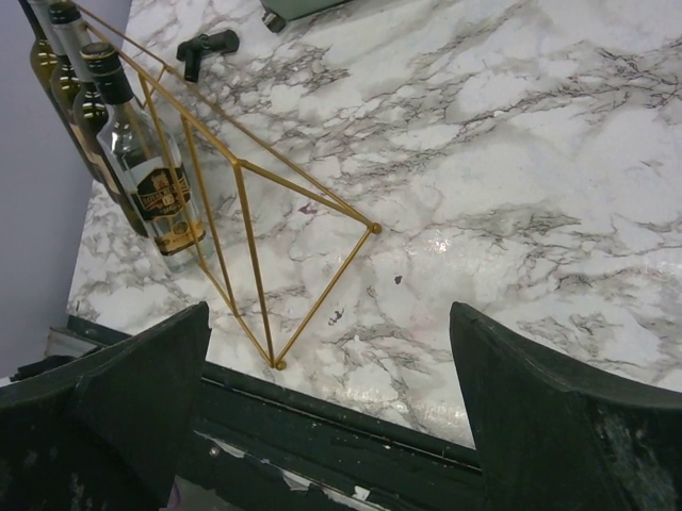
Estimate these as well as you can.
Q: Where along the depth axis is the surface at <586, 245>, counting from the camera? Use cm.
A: 34.2
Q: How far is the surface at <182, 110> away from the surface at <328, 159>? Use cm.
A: 20.8
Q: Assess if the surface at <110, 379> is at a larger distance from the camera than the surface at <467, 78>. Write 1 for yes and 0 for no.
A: 0
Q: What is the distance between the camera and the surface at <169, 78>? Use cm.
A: 69.7
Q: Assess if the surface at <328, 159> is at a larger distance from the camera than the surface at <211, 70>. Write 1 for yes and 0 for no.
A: 0
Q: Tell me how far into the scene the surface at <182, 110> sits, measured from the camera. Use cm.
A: 31.4
